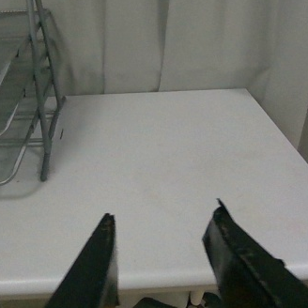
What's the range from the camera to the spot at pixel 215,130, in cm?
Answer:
Approximately 68.6 cm.
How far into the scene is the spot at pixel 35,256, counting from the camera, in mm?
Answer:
Approximately 430 mm.
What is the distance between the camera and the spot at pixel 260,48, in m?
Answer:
Approximately 0.765 m.
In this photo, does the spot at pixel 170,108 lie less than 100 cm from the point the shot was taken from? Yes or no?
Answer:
Yes.
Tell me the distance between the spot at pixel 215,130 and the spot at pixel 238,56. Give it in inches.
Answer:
Approximately 7.0 in.
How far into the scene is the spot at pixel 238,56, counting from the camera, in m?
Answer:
Approximately 0.755 m.
